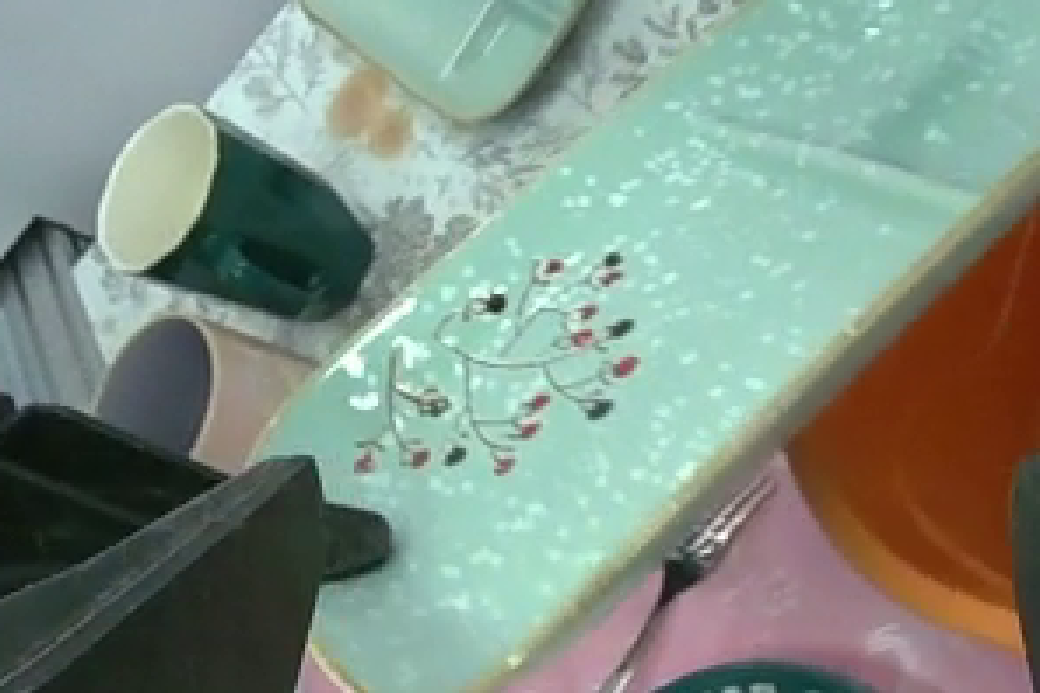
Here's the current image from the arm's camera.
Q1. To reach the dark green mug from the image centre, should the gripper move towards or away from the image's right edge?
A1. away from

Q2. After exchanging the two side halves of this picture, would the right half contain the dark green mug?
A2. yes

